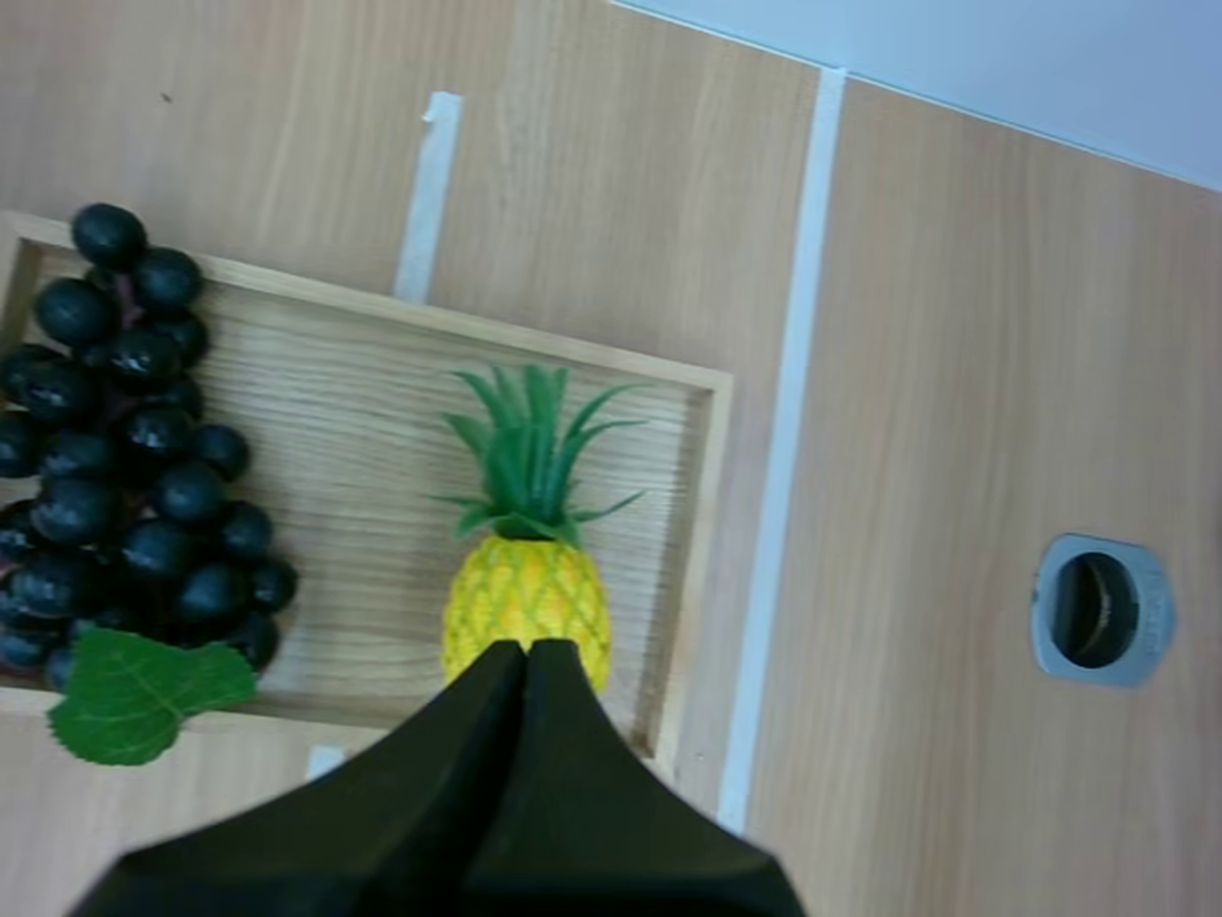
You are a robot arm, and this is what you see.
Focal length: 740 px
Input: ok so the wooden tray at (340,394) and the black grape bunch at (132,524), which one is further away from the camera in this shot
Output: wooden tray
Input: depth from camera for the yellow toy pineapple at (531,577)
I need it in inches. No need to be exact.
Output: 9
